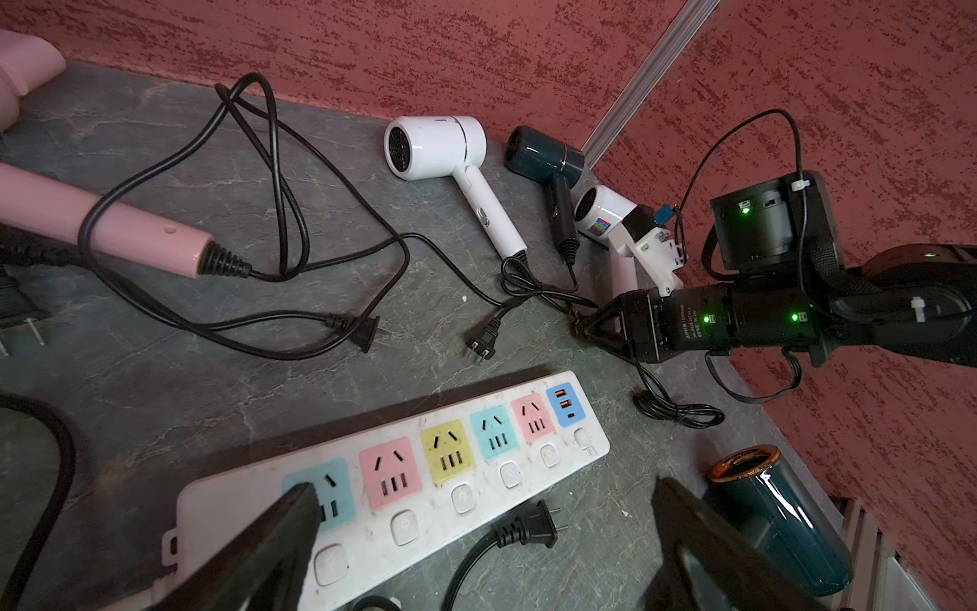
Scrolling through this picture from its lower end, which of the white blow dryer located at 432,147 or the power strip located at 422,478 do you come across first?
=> The power strip
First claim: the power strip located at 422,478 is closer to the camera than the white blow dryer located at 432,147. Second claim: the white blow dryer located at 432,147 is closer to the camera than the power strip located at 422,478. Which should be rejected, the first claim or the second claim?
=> The second claim
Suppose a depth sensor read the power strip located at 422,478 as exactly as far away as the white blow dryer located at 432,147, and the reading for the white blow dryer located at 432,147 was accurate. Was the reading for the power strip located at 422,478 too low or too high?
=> Too high
